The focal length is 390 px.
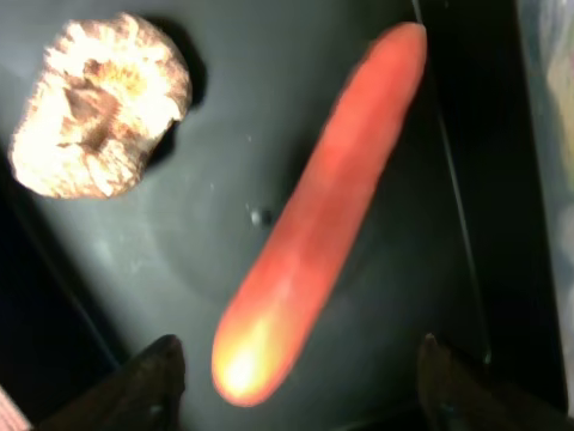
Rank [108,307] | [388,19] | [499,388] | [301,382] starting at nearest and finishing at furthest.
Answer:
[499,388] < [388,19] < [108,307] < [301,382]

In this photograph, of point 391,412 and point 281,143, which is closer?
point 281,143

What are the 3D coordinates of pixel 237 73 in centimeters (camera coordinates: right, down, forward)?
(-1.8, -5.2, 14.4)

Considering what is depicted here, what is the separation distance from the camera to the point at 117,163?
124 mm

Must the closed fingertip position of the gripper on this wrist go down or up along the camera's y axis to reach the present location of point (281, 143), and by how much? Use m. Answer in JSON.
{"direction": "up", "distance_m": 0.062}

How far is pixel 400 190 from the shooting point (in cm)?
16.5

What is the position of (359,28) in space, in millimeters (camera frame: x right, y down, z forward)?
(27, -70, 144)

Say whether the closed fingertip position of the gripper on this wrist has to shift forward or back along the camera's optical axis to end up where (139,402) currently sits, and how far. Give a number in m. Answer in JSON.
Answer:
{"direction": "back", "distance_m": 0.023}

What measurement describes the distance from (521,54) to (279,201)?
0.097m

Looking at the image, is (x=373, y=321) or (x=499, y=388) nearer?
(x=499, y=388)

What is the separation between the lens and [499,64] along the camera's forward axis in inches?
4.79

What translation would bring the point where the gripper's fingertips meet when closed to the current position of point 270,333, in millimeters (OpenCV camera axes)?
(-8, 3, 26)

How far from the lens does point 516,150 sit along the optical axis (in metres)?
0.129

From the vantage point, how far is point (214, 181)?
0.507 feet

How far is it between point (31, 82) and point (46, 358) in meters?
0.098

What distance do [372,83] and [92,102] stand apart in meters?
0.090

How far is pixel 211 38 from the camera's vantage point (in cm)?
13.9

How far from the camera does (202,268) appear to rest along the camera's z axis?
0.540 feet

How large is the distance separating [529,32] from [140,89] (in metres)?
0.142

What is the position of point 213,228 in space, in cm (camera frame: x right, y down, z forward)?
(-3.0, 0.5, 16.0)

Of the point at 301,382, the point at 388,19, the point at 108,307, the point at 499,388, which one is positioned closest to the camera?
the point at 499,388

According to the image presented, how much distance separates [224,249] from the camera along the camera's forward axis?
163 millimetres

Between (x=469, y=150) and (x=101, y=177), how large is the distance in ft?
0.440

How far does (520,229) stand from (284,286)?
3.68 inches

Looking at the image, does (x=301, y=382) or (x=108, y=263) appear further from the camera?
(x=301, y=382)

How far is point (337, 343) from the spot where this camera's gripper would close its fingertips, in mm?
95

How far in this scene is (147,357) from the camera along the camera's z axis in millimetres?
79
